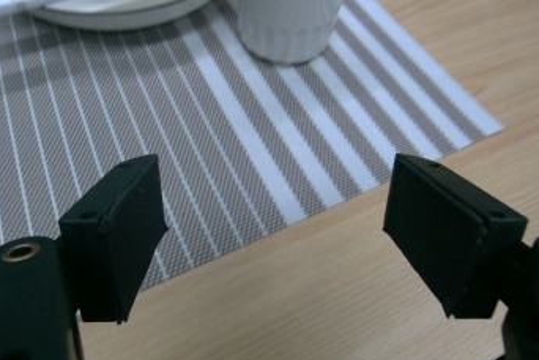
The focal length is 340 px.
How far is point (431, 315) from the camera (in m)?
0.15
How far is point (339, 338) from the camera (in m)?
0.15
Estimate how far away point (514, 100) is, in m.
0.22
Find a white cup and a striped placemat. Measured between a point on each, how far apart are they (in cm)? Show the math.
White cup: pixel (286, 27), depth ≈ 19.5 cm
Striped placemat: pixel (59, 100), depth ≈ 20.3 cm
Offset across the image ≈ 14.1 cm
Depth offset = 20.3 − 19.5 = 0.8 cm
Total distance = √(offset across the image² + depth offset²) = √(14.1² + 0.8²) = 14.1 cm
